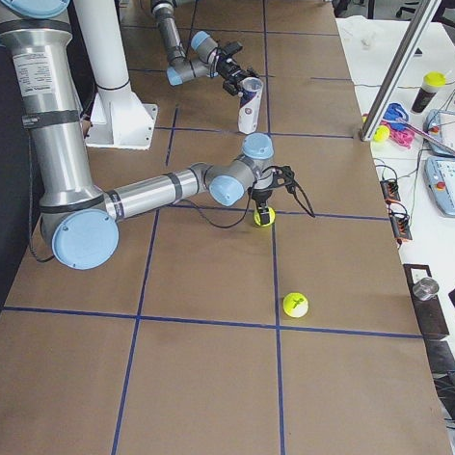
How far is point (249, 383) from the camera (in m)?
0.923
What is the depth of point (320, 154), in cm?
139.6
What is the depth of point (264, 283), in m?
1.082
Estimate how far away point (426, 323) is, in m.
1.047
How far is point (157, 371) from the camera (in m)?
0.939
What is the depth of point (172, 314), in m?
1.026
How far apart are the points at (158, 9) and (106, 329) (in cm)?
130.9
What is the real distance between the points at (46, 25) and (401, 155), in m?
1.470
